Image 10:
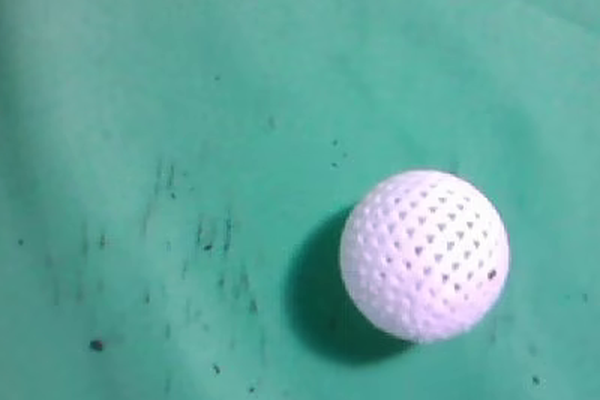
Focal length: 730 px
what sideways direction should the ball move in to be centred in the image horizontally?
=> left
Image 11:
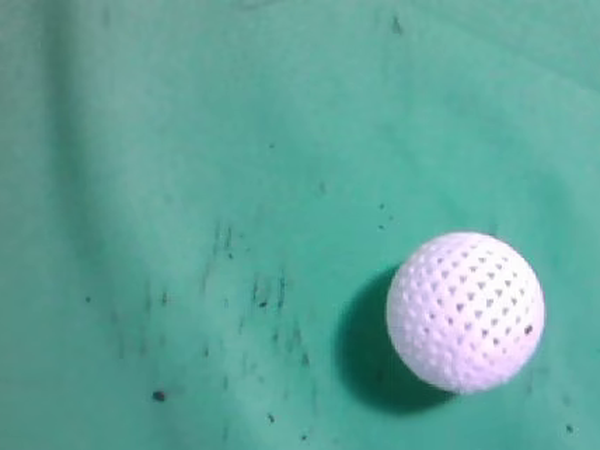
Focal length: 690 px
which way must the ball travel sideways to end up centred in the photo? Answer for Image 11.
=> left
